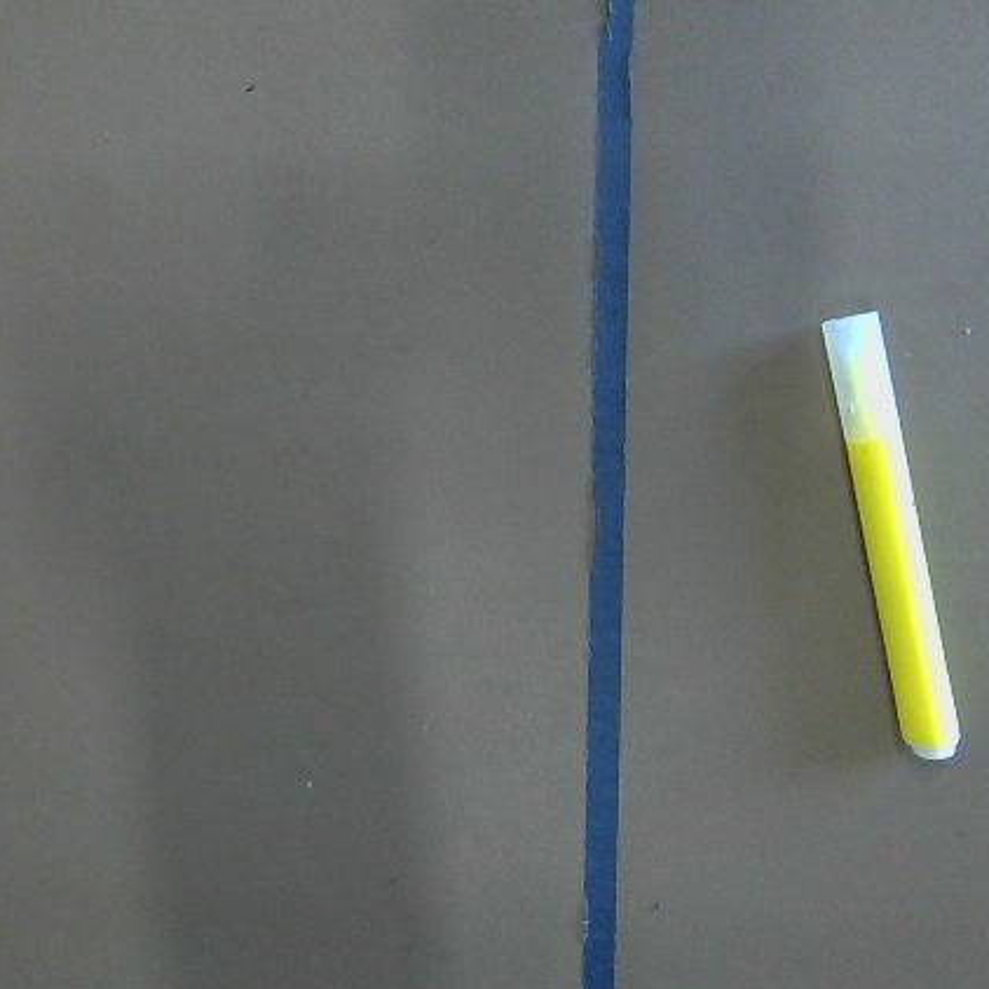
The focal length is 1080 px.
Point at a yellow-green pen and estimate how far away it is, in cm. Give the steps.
Position in the image: (896, 540)
Endpoints: (849, 317), (935, 759)
Size in the image = √((935 - 849)² + (759 - 317)²) = 450 px
Actual size ≈ 13.3 cm
Depth = focal length · actual size / size in the image = 1080 · 13.3 / 450 = 31.9 cm
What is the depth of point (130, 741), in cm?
35.3
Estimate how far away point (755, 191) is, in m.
0.317
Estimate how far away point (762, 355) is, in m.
0.321
